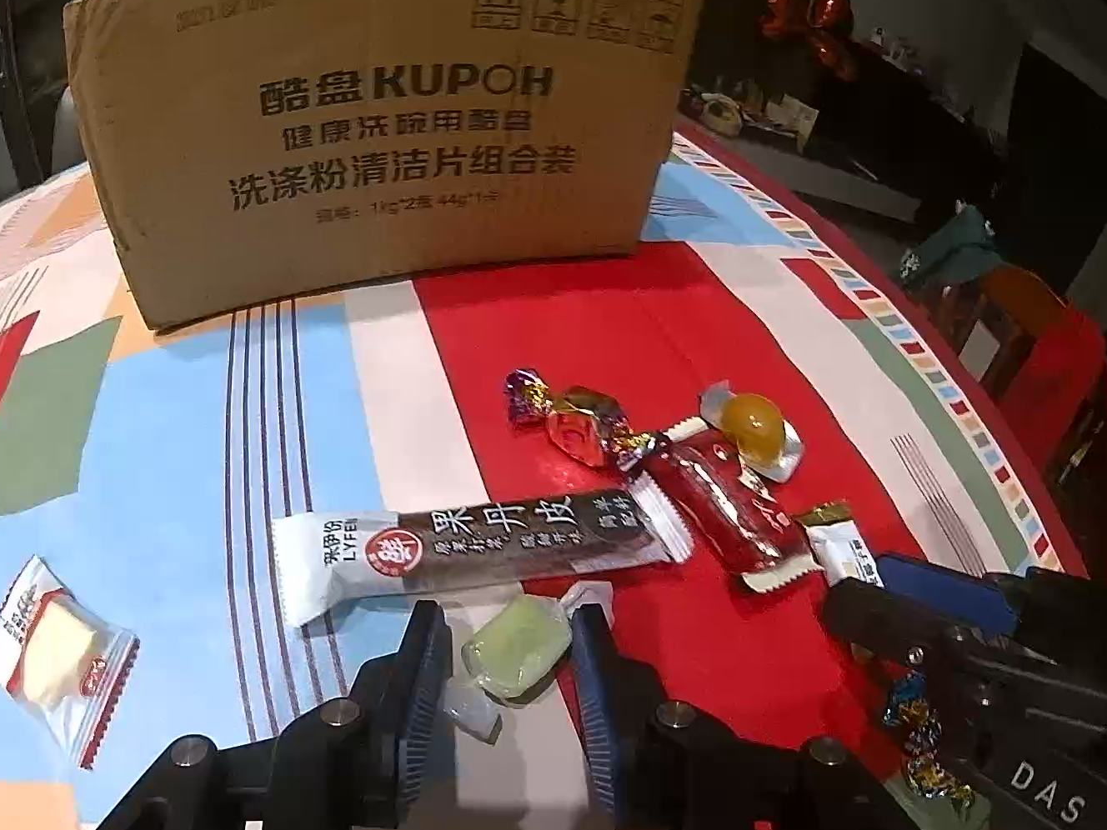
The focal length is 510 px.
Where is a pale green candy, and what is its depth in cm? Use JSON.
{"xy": [511, 653], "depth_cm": 11.8}
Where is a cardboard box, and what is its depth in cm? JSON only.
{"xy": [303, 112], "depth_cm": 12.6}
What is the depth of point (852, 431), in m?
0.188
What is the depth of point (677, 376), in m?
0.190
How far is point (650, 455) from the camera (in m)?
0.147
